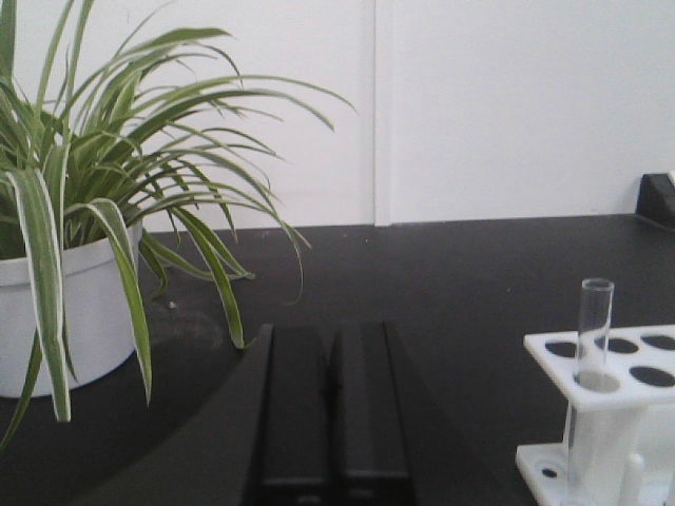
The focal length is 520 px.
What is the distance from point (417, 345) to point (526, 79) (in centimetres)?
51.6

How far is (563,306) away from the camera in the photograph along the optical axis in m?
0.576

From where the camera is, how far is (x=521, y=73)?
811mm

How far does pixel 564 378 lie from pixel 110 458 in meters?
0.306

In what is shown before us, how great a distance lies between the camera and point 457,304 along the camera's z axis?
0.586 metres

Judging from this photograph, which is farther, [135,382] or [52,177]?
[135,382]

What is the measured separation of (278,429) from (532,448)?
335 mm

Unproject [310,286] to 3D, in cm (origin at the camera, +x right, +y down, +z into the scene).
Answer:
(-1.9, 6.7, 63.8)

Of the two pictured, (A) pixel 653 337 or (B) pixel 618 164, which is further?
(B) pixel 618 164

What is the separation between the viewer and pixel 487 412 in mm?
408

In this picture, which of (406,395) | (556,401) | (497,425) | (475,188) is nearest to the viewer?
(406,395)

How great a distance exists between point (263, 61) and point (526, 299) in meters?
0.500

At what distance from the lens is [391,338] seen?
108 millimetres

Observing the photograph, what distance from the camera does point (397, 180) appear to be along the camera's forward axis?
2.805 ft

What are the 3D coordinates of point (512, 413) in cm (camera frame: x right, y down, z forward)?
(14.3, 14.1, 40.6)

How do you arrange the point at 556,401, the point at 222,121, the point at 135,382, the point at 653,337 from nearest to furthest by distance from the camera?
1. the point at 653,337
2. the point at 556,401
3. the point at 135,382
4. the point at 222,121

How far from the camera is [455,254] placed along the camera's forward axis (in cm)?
73.1

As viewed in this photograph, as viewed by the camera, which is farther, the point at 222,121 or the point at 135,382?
the point at 222,121

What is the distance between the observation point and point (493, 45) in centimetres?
79.5

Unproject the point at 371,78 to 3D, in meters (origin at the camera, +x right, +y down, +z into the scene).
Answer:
(0.070, -0.235, 0.800)

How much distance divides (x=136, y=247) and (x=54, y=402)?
0.218 metres

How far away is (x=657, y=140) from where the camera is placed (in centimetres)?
85.7

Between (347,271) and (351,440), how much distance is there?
60.0cm
